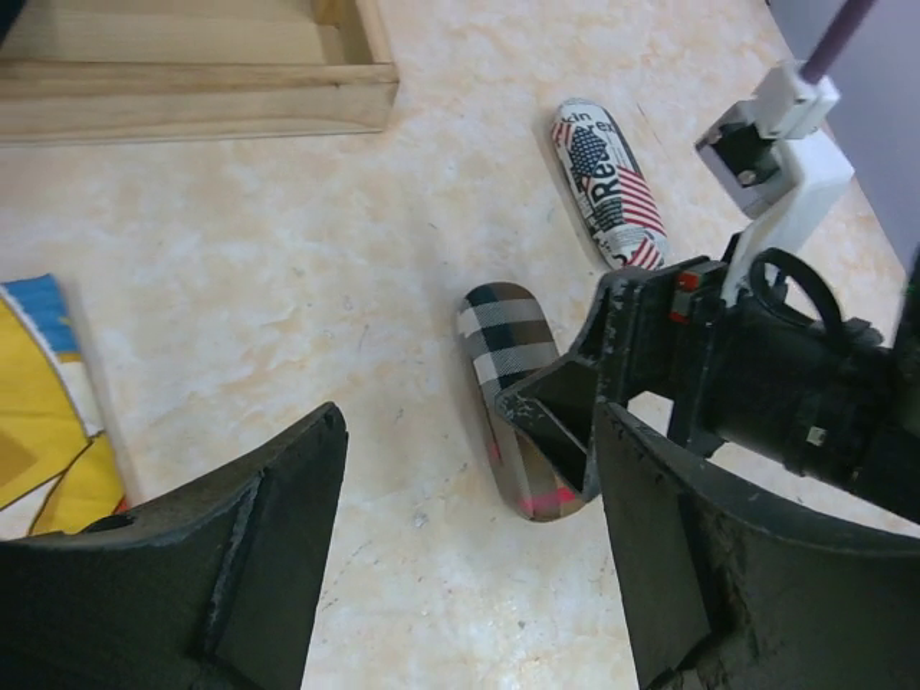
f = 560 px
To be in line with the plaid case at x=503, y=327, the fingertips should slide 21mm to the right.
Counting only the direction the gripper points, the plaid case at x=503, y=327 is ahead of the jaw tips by 161mm.
